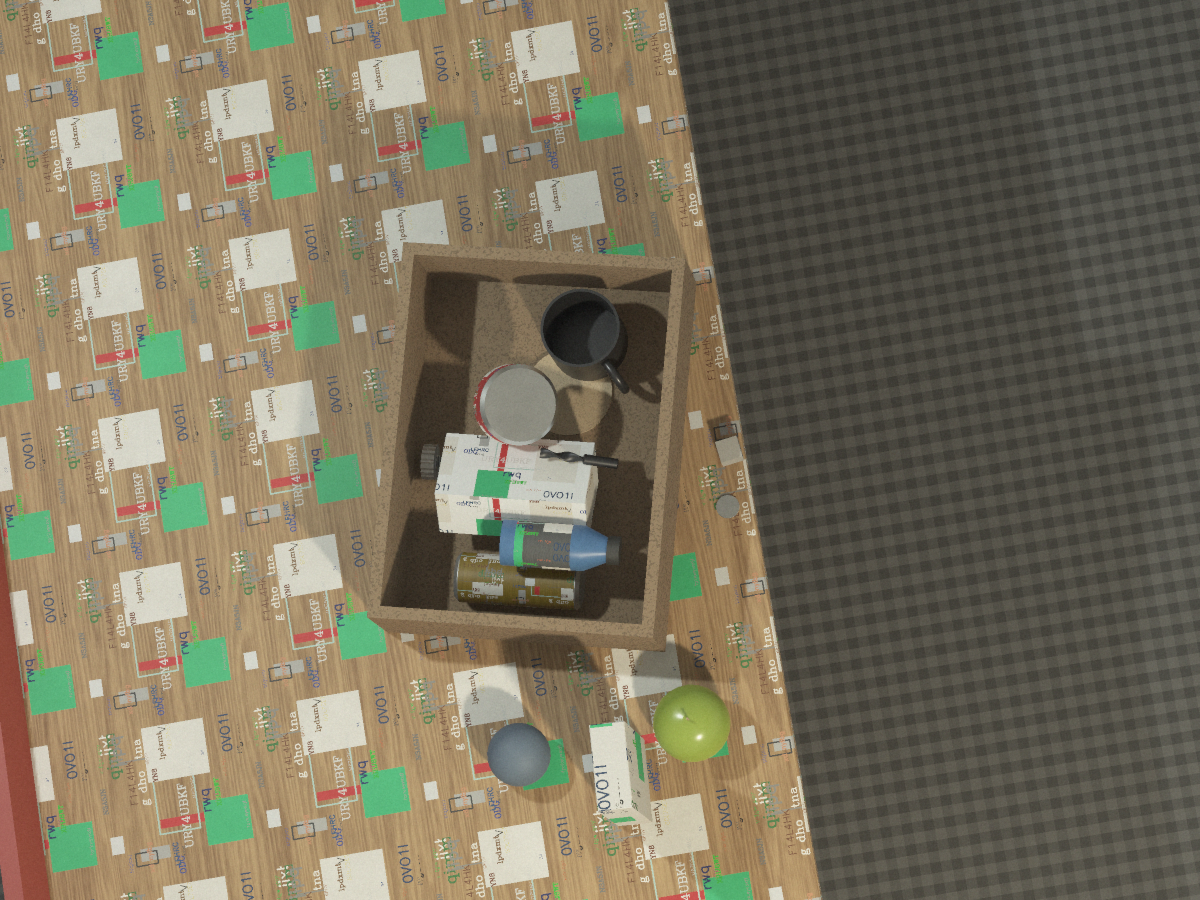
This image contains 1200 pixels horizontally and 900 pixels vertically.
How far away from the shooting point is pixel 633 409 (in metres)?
4.242

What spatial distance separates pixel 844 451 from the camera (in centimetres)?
483.9

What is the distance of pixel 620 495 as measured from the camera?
422.7 centimetres

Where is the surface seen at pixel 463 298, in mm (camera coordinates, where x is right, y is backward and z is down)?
(-147, -4286, -164)

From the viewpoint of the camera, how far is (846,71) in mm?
4922

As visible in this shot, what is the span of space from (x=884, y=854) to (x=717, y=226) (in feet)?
2.630

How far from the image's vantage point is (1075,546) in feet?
15.697

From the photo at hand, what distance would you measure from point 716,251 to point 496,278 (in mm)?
689

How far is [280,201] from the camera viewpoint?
170.60 inches

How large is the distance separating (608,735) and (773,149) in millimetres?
1147

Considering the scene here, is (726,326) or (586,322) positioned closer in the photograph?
(586,322)

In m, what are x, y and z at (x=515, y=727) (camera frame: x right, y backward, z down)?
(-0.088, -4.146, 0.290)

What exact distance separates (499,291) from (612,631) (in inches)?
16.81

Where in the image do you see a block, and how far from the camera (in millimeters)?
(729, 451), 4200 millimeters

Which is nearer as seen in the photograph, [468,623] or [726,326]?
[468,623]

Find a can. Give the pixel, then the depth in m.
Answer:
[515, 404], 4.134 m

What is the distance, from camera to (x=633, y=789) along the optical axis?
157.99 inches

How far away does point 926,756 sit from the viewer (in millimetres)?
4762
